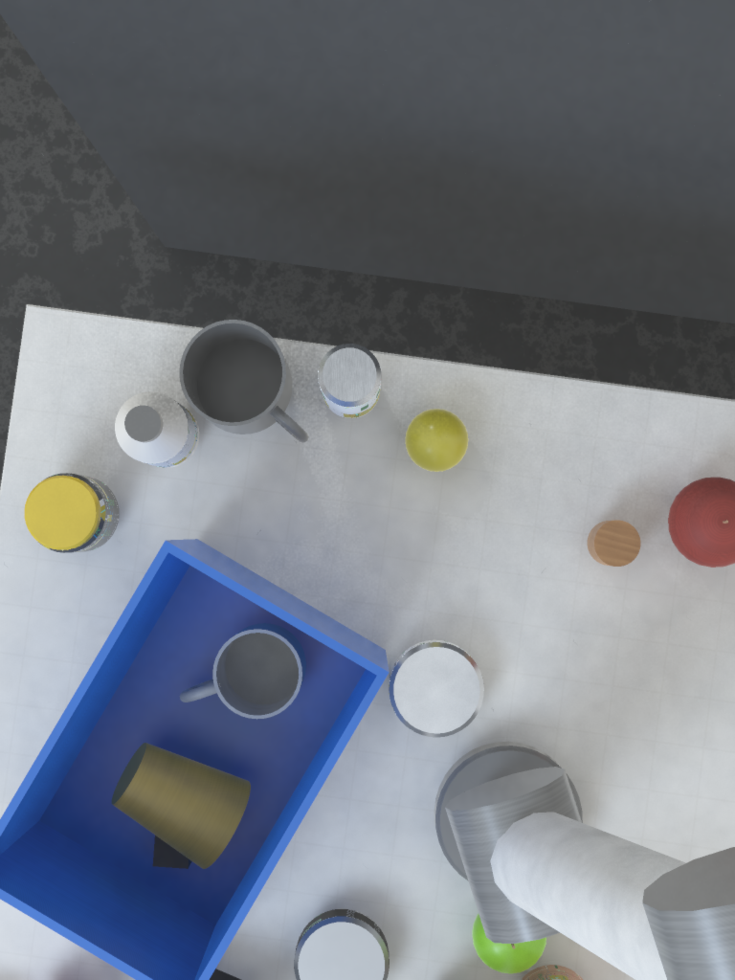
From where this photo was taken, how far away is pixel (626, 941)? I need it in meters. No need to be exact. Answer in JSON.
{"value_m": 0.9}

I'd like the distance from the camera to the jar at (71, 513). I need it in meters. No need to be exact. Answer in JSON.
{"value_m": 1.3}

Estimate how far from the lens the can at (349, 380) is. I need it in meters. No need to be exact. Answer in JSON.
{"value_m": 1.2}

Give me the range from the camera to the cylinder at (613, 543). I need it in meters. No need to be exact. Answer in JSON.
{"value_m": 1.3}

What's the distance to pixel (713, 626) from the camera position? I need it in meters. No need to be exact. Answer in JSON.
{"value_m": 1.4}

